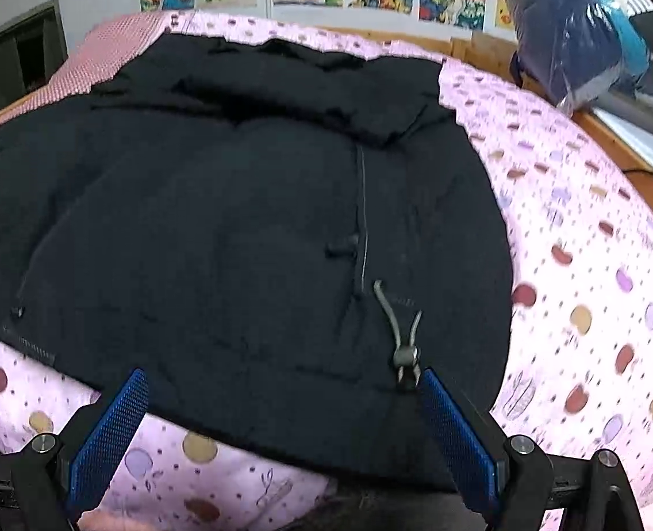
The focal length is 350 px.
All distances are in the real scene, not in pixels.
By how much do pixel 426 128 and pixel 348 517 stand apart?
332 mm

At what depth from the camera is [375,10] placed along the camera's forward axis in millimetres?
1057

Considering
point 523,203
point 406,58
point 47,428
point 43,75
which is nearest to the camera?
point 47,428

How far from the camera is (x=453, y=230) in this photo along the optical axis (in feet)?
0.658

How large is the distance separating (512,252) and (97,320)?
247 millimetres

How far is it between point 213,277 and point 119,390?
8.0 cm

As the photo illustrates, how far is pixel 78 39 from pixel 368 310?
1850 millimetres

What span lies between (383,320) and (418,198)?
0.100 meters

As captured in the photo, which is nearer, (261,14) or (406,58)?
(406,58)

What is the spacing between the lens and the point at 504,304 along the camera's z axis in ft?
0.593

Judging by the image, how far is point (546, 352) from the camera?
168 millimetres

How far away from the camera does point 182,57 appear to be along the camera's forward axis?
1.570 ft

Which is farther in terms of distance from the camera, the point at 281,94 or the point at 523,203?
the point at 281,94

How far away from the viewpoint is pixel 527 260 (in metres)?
0.212

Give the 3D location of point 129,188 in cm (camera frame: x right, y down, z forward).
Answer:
(-13.2, -5.4, 21.0)

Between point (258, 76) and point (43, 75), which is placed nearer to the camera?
point (258, 76)

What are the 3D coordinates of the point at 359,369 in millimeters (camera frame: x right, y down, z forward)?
(15, 44, 148)

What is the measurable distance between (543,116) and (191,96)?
0.464 metres

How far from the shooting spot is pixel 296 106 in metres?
0.300

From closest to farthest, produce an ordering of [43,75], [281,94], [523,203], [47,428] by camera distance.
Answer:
1. [47,428]
2. [523,203]
3. [281,94]
4. [43,75]

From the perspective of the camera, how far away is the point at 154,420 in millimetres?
169

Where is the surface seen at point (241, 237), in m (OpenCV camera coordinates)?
(-0.043, -0.014, 0.175)

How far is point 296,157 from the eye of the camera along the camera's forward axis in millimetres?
236
